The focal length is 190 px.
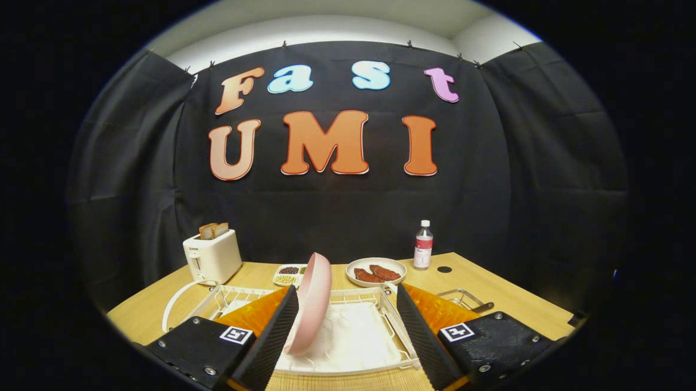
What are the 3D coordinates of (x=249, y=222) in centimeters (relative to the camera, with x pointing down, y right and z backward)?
(12.6, -41.0, -73.4)

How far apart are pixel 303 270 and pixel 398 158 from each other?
59.2 centimetres

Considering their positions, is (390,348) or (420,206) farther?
(420,206)

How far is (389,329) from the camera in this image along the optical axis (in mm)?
288

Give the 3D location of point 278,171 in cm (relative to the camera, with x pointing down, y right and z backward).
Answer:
(-11.1, -27.3, -73.6)

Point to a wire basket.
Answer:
(462, 299)

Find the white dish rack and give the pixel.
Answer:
[402, 358]

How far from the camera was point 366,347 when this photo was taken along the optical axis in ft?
0.78

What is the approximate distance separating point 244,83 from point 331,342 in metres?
1.18

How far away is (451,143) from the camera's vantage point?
76.8cm

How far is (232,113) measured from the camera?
0.73 meters

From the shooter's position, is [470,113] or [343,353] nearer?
[343,353]

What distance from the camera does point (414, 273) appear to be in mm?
558

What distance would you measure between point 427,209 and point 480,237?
1.101 feet

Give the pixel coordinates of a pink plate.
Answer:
(311, 305)

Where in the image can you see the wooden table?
(512,289)

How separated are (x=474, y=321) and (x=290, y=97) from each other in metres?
0.94

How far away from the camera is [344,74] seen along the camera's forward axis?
0.75m

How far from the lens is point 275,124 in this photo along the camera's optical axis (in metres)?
0.74

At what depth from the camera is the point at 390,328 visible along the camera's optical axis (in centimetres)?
28.9

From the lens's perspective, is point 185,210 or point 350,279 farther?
point 185,210
